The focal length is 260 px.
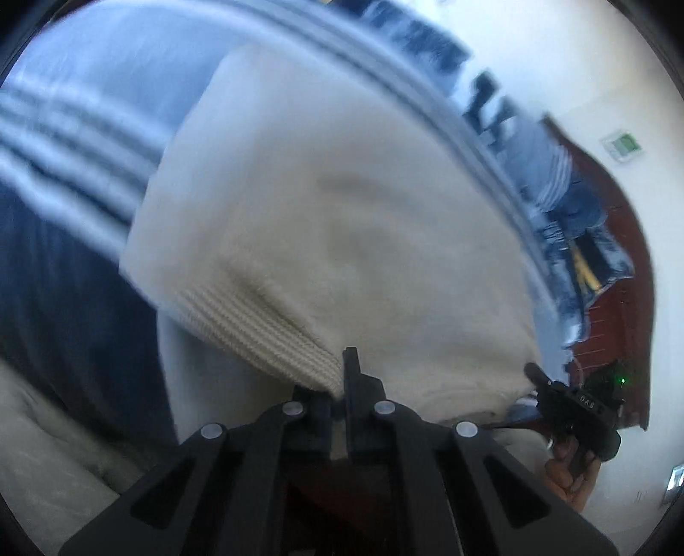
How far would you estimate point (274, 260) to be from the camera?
0.131 metres

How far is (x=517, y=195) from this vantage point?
29.19 inches

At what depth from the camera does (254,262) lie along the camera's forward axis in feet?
0.408

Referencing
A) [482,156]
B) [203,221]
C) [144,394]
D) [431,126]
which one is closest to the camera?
[144,394]

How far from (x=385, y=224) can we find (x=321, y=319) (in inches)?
3.36

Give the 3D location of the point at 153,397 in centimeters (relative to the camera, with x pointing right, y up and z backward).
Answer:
(-8.7, -5.1, -9.0)

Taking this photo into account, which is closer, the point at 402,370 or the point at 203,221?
the point at 203,221

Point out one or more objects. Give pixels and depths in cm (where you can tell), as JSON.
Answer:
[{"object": "cream sweater", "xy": [342, 222], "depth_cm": 16.3}, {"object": "green light", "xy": [623, 380]}, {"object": "blue blanket", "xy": [86, 85]}, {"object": "small green-and-white wall panel", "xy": [622, 146]}]

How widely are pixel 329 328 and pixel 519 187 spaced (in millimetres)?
1038

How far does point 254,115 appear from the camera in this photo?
14.2 cm

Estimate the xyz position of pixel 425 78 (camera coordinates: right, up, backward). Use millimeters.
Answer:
(244, 609, -567)

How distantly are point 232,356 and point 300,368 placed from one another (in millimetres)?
40

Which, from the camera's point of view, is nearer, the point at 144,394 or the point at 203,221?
the point at 144,394

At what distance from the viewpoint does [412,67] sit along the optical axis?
535 mm

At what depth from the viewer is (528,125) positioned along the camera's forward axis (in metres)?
0.626

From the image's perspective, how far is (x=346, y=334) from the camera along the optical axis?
145 mm

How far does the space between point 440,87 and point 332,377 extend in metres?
0.924

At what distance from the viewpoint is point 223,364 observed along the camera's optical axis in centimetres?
11.1
